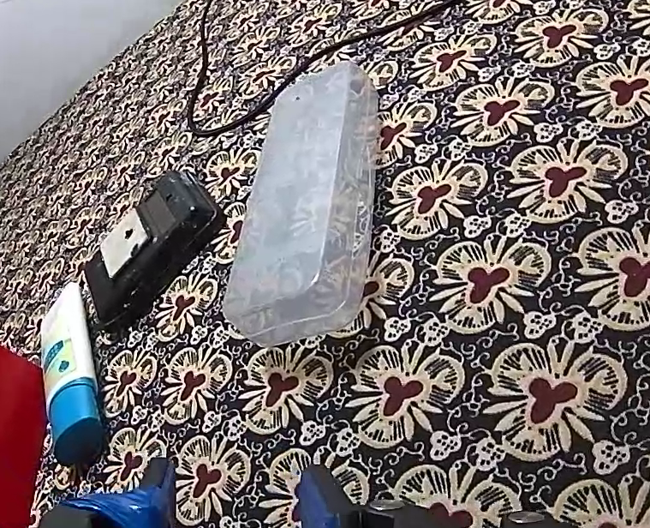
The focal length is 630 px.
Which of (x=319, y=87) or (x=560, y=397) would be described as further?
(x=319, y=87)

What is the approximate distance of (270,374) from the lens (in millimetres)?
251

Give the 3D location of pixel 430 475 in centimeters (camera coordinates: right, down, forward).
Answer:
(3.4, 6.4, 18.8)

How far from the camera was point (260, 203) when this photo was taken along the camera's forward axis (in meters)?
0.266

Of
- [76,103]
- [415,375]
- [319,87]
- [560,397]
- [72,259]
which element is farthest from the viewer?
[76,103]

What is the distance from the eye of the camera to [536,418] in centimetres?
17.7

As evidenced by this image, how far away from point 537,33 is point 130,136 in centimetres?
33.0

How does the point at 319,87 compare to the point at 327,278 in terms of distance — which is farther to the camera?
the point at 319,87

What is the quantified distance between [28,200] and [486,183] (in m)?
0.475

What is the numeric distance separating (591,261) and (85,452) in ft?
0.798

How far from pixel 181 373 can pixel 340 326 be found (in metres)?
0.095

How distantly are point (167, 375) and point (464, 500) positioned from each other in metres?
0.164

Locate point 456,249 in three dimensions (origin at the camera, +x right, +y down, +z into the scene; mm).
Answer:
(48, -6, 230)

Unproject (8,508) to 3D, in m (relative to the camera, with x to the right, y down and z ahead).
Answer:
(-0.165, 0.128, 0.289)

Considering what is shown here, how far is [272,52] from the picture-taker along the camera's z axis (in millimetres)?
405

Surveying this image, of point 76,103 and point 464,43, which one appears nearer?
point 464,43

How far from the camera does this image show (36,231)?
505 mm

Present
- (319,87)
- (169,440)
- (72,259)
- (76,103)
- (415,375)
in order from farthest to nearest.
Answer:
1. (76,103)
2. (72,259)
3. (319,87)
4. (169,440)
5. (415,375)

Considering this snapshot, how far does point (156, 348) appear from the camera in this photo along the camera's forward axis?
0.307 m

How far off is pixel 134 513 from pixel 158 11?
0.597 m

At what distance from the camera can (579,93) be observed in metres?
0.231

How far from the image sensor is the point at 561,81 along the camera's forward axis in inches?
9.47

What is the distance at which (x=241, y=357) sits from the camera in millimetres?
267
